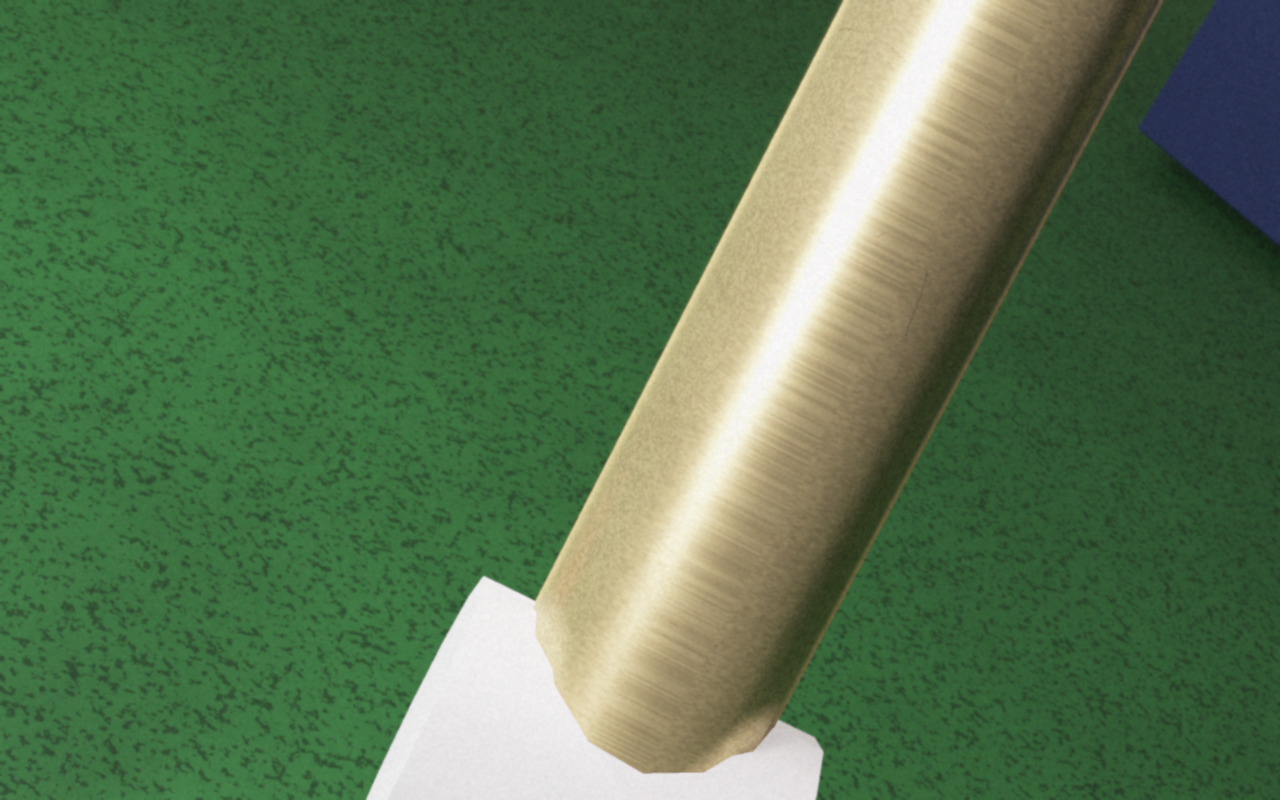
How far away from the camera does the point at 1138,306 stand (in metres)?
1.334

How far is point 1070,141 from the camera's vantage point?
1.513ft

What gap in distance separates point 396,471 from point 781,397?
49.2cm

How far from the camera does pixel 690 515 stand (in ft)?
1.529

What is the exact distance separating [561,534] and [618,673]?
485 mm

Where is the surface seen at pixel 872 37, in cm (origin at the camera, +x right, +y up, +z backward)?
(3.6, 5.6, -45.7)

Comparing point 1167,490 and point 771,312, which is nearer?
point 771,312

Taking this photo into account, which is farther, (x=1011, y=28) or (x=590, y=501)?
(x=590, y=501)

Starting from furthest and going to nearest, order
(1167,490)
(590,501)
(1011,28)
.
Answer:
(1167,490) > (590,501) > (1011,28)

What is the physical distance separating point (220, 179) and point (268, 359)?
0.362 feet

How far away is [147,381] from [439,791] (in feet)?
1.555

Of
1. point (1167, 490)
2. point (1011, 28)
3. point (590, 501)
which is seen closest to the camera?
point (1011, 28)

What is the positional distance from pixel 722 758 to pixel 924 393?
68mm

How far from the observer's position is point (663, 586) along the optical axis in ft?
1.534

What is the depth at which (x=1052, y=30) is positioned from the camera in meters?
0.449

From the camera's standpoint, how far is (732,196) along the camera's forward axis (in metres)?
1.233

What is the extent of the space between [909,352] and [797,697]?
48.8 centimetres

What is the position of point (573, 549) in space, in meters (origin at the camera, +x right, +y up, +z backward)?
(-0.011, -0.025, -0.483)

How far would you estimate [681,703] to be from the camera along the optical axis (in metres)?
0.470

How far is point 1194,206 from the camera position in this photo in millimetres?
1475

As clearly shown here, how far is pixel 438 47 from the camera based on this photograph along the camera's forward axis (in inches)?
48.16

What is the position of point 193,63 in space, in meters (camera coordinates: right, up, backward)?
(-0.169, 0.127, -1.112)
